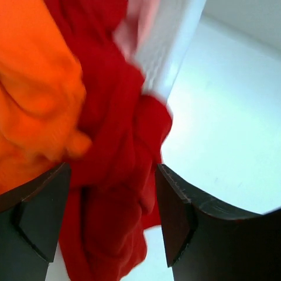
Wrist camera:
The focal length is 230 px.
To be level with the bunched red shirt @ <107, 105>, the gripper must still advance five centimetres.
